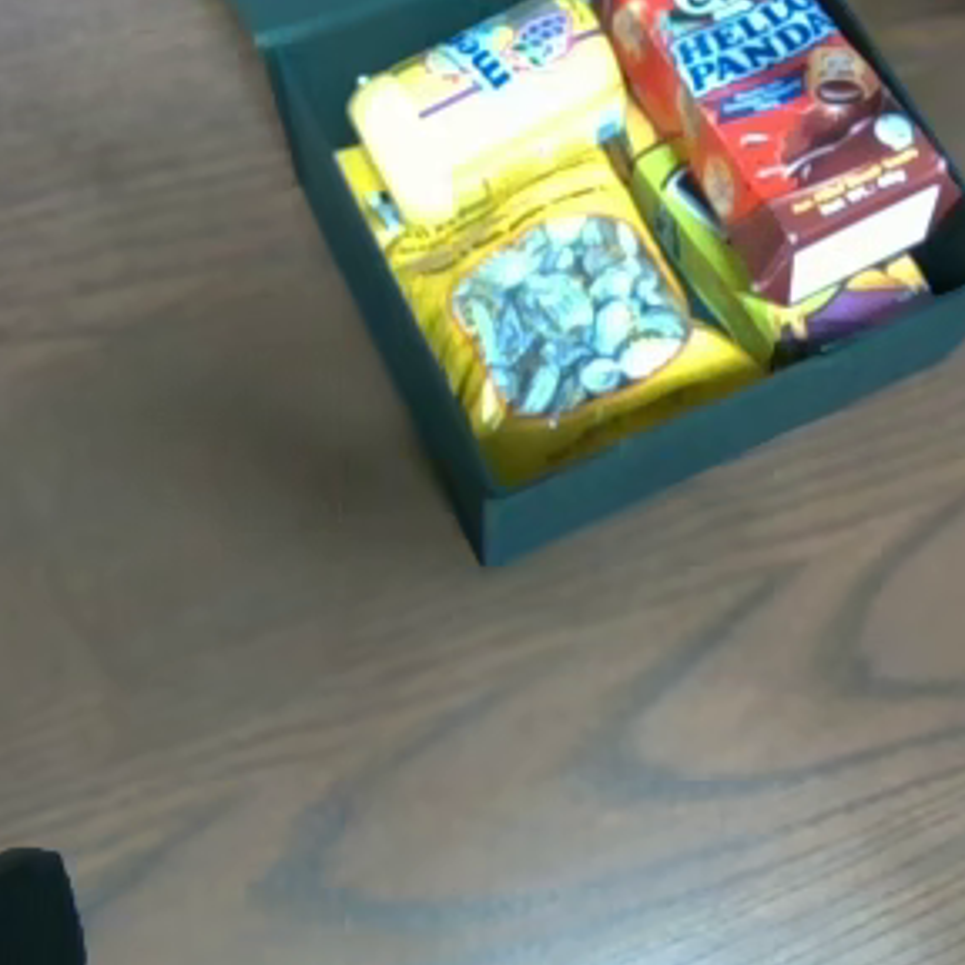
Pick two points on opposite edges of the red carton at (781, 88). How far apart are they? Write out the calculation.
Actual span: about 6.3 cm
Edge pixels: (684, 149), (849, 47)
Apparent span = sqrt((849 - 684)^2 + (149 - 47)^2) = 194 px
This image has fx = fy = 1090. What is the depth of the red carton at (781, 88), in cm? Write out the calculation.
Depth = focal length * actual span / apparent span = 1090 * 6.3 / 194 = 35.4 cm
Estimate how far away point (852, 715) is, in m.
0.396
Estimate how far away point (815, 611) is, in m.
0.406
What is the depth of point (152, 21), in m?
0.456
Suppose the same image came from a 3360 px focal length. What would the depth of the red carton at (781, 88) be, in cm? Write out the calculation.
Depth = focal length * actual span / apparent span = 3360 * 6.3 / 194 = 109.1 cm
